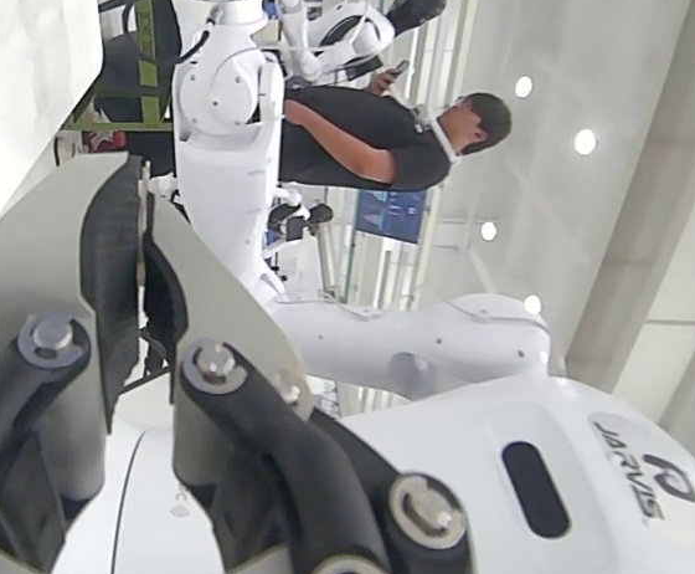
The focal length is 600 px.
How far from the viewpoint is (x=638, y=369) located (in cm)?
512.4

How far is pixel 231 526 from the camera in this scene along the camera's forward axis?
0.093m

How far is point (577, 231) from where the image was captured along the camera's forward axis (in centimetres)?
541.1

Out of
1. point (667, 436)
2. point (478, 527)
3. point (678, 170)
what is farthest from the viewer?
point (678, 170)

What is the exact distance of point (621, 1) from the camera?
4621 millimetres

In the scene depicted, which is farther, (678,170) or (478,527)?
(678,170)

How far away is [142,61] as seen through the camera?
1.818 m

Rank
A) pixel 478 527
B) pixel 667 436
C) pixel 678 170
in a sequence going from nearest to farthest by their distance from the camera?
1. pixel 478 527
2. pixel 667 436
3. pixel 678 170

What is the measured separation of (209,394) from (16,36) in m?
0.514

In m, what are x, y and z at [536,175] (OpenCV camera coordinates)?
(1.575, -0.962, 5.656)

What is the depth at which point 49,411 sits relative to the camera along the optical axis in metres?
0.078

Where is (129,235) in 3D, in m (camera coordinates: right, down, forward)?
(-0.042, -0.010, 0.112)

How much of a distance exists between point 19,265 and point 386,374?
61.7 centimetres

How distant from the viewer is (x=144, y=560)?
0.382m

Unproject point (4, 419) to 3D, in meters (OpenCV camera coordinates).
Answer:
(-0.045, 0.019, 0.073)

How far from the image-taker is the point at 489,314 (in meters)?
0.671

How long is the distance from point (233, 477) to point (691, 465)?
44.5 centimetres

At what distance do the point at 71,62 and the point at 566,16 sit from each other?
5.201 m

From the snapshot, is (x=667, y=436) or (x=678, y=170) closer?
(x=667, y=436)

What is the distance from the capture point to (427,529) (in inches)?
3.23

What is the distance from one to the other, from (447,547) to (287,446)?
21 mm

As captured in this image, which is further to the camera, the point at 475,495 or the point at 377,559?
the point at 475,495
